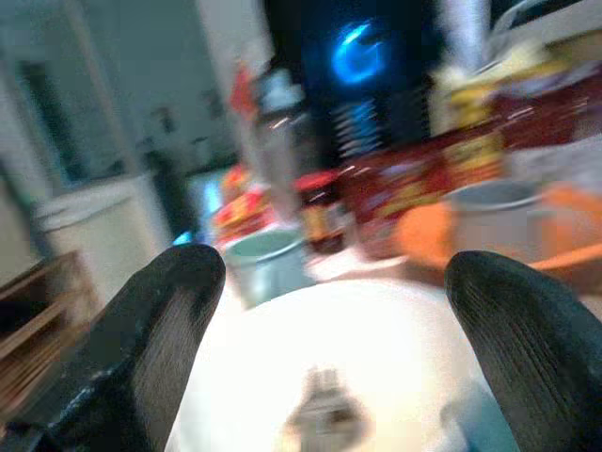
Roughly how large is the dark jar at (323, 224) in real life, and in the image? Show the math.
Actual span ≈ 10.9 cm
Endpoints: (314, 174), (329, 253)
Apparent span = √((329 − 314)² + (253 − 174)²) = 80 px
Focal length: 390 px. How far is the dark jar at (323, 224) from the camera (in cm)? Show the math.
Depth = focal length × actual span ÷ apparent span = 390 × 10.9 ÷ 80 = 53.1 cm
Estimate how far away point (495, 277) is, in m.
0.08
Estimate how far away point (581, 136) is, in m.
0.40
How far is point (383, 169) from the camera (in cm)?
44.5
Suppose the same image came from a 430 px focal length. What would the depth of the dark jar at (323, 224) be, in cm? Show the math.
Depth = focal length × actual span ÷ apparent span = 430 × 10.9 ÷ 80 = 58.6 cm
